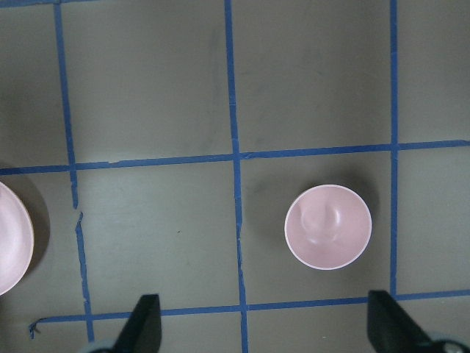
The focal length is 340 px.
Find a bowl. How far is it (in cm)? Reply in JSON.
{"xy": [328, 220], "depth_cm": 52.3}
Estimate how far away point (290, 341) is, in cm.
55.6
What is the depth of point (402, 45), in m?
0.49
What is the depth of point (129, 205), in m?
0.52
